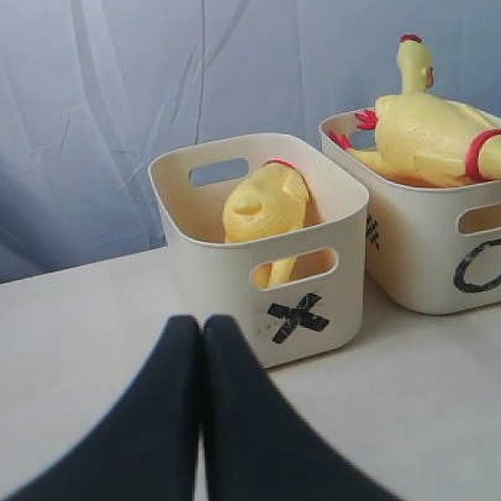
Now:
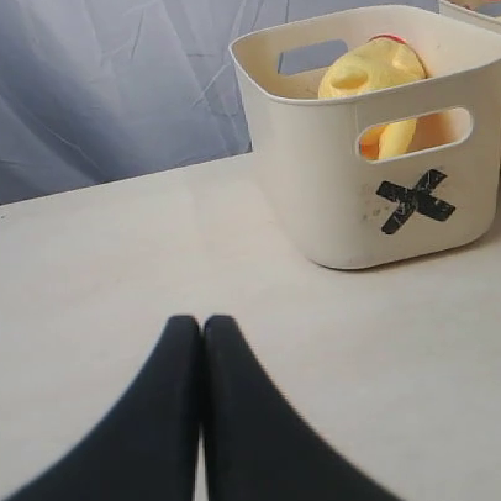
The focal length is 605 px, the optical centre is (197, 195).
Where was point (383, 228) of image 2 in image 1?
[273, 339]
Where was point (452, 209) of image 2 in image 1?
[326, 322]
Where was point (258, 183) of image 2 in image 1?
[174, 280]
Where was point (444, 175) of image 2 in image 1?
[319, 297]
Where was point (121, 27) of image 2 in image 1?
[50, 127]
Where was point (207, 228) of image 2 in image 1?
[129, 328]
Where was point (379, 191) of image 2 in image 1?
[269, 311]
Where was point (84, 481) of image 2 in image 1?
on the gripper
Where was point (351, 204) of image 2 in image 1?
[247, 321]
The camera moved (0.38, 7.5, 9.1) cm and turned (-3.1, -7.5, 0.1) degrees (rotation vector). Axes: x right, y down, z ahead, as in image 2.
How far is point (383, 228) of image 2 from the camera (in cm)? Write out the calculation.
In image 1: (273, 339)
Lens distortion: small
With the camera's turn undone = (273, 339) rotated by (3.1, 7.5, -0.1) degrees = (354, 308)
Shift in y = 308 − 228 = 80 px
Pixels from centre = 308 − 195 = 113 px
Depth = (focal length × move down − pixels from centre × move ahead) / shift = (605 × 7.5 − 113 × 9.1) / 80 = (4537.5 − 1028.3) / 80 = 3509.2 / 80 = 43.9 cm
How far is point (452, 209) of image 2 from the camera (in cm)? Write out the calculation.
In image 1: (326, 322)
Lens distortion: small
With the camera's turn undone = (326, 322) rotated by (3.1, 7.5, -0.1) degrees = (410, 292)
Shift in y = 292 − 209 = 83 px
Pixels from centre = 292 − 195 = 97 px
Depth = (focal length × move down − pixels from centre × move ahead) / shift = (605 × 7.5 − 97 × 9.1) / 83 = (4537.5 − 882.7) / 83 = 3654.8 / 83 = 44.0 cm
